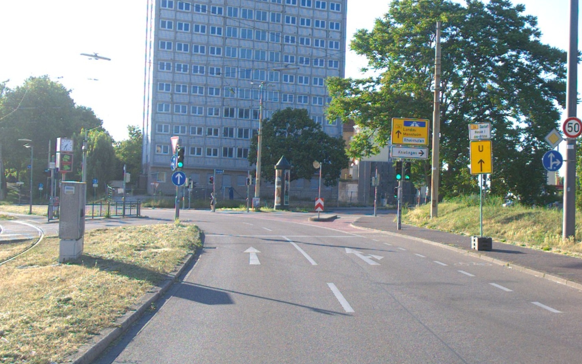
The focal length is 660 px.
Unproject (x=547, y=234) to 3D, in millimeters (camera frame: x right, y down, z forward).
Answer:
(8110, 1584, 20393)

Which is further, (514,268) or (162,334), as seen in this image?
(514,268)

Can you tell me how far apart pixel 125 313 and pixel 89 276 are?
3.54 m

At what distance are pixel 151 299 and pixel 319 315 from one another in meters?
2.38

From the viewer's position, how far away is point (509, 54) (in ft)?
174

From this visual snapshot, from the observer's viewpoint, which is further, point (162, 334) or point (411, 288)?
point (411, 288)

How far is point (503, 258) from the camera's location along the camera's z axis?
15.4m

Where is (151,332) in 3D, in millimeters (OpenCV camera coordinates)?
(-1569, 1614, 7403)

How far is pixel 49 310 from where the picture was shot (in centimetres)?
785

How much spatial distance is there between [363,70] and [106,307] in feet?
165

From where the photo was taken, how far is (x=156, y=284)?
10.5 meters

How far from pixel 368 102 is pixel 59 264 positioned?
4188cm

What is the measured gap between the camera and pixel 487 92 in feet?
194

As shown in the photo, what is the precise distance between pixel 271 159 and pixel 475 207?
47519 millimetres

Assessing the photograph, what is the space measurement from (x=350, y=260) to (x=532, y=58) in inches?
1641

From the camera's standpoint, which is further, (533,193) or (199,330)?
(533,193)

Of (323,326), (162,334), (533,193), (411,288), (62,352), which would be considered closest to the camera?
(62,352)

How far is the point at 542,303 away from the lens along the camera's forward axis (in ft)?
32.0

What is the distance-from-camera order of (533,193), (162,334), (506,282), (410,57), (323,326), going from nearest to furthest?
(162,334) → (323,326) → (506,282) → (533,193) → (410,57)

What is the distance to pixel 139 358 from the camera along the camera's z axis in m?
6.15

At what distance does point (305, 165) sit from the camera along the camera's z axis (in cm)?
7586

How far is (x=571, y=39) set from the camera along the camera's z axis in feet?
61.1

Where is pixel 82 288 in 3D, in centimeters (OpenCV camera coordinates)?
(-309, 150, 985)
